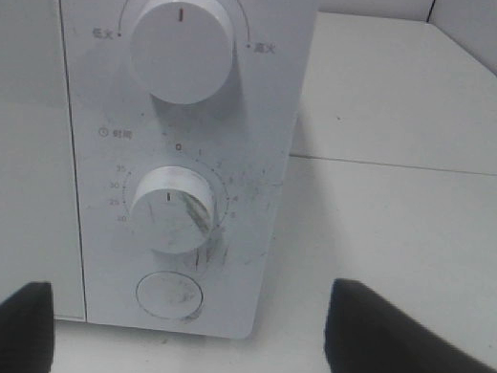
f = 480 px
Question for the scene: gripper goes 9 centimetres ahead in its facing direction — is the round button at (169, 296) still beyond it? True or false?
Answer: true
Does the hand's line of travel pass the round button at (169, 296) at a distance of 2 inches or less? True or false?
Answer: false
